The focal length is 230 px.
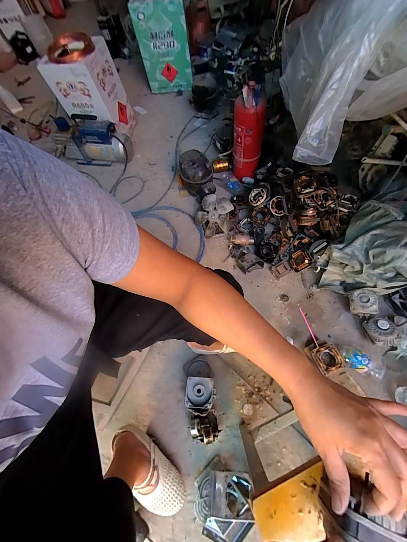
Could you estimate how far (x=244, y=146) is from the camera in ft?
3.148

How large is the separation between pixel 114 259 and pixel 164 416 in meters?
0.705

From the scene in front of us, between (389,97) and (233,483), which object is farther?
(233,483)

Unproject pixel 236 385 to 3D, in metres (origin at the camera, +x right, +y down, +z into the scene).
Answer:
(0.111, 0.378, 0.764)

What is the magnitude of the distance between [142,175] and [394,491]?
1348 millimetres

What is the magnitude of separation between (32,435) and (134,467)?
0.460 meters

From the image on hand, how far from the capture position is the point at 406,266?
703mm

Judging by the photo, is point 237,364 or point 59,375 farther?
point 237,364

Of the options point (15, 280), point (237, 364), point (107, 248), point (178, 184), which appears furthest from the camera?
point (178, 184)

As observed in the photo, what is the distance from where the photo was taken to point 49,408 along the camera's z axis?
0.276m

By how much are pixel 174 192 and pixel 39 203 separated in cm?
104.4

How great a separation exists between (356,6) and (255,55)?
4.144 ft

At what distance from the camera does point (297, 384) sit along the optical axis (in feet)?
0.884

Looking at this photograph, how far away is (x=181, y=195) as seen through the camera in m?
1.126

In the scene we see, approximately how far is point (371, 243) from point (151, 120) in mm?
1404

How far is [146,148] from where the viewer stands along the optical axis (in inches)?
50.84

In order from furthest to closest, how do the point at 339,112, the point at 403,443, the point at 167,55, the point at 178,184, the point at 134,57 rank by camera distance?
the point at 134,57, the point at 167,55, the point at 178,184, the point at 339,112, the point at 403,443

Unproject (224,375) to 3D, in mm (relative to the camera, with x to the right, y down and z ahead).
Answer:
(74, 353, 781)

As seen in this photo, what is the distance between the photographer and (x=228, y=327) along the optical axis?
0.310 m

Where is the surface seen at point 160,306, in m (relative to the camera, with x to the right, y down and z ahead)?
(-0.076, 0.063, 0.414)

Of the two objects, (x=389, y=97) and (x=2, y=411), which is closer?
(x=2, y=411)

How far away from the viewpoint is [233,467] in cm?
67.6

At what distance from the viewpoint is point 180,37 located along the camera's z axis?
1184 mm
